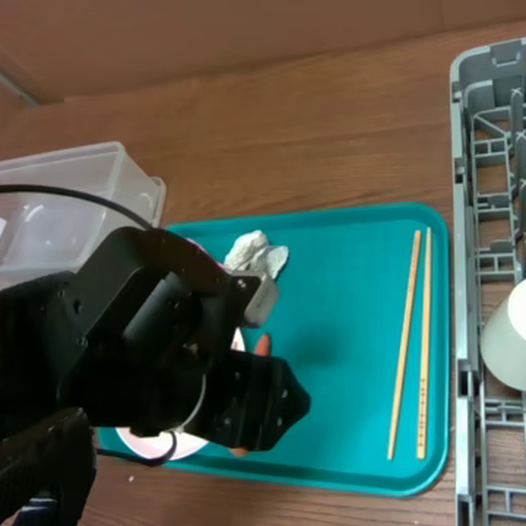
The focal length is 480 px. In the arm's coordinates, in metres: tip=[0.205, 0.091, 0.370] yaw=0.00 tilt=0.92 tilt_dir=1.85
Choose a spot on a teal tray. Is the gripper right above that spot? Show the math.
Teal tray: at (332, 326)
Where the gripper would land: (454, 471)
Offset right in the picture ≈ -0.124 m
Offset up in the picture ≈ 0.150 m
Picture right, in the arm's axes = (cos(yaw), sin(yaw)) = (cos(0.00), sin(0.00)) = (1.000, 0.000)
Picture up, in the arm's axes = (-sin(yaw), cos(yaw)) = (0.000, 1.000)
Move = offset right × picture right + offset up × picture up = -0.124 × (1.000, 0.000) + 0.150 × (0.000, 1.000) = (-0.124, 0.150) m
Goal = tip + move = (0.205, 0.091) + (-0.124, 0.150) = (0.081, 0.241) m
Distance to move = √((-0.124)² + 0.150²) = 0.195 m
Lined up (within 0.02 m)? 0.195 ≥ 0.02, so no
